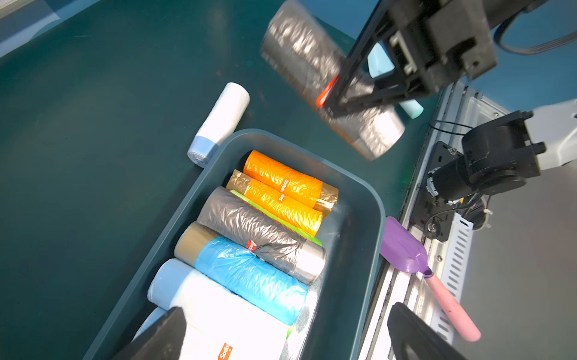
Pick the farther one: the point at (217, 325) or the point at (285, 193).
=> The point at (285, 193).
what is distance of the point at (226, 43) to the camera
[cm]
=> 43.4 centimetres.
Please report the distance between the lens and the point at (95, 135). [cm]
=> 32.5 centimetres.
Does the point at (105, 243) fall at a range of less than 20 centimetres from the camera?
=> No.
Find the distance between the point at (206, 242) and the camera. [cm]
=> 22.4 centimetres.
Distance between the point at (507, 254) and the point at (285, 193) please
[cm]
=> 44.2 centimetres.
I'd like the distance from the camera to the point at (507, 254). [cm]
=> 38.4 centimetres.
